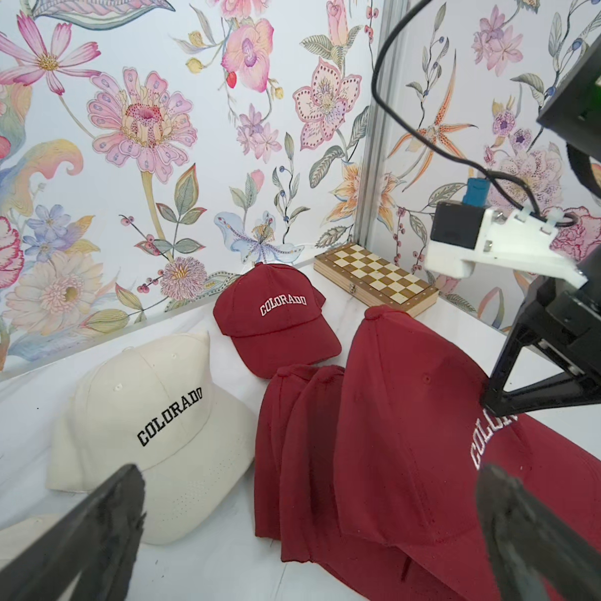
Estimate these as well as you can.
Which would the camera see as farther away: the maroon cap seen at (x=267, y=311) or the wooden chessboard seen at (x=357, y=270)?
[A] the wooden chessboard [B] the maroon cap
A
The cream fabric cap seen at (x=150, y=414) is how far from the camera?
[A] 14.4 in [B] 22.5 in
A
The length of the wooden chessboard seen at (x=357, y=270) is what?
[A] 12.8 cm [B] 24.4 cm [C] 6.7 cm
B
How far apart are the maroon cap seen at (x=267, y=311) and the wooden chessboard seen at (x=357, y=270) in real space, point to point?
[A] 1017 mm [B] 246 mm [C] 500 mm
B
